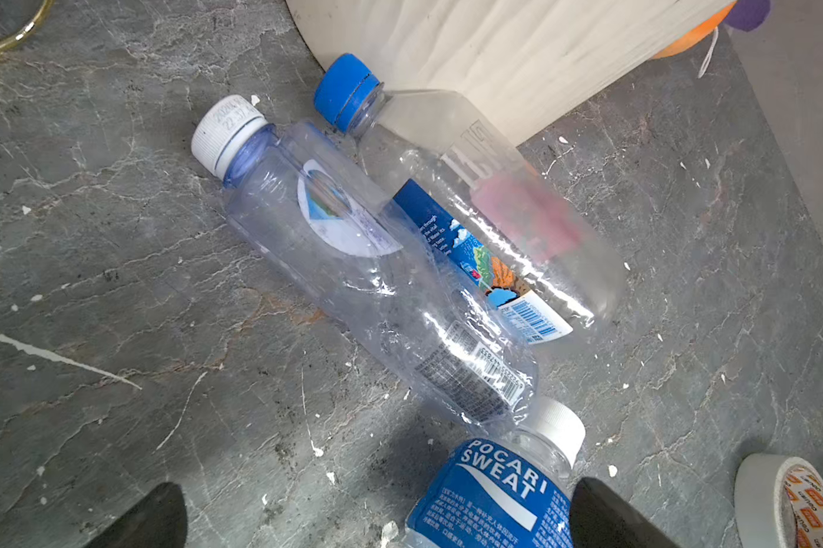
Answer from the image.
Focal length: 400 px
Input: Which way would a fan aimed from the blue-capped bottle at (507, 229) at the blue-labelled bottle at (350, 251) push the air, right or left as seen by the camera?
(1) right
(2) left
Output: 2
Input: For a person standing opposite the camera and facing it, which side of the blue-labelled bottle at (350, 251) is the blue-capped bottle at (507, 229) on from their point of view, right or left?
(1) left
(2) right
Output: 1
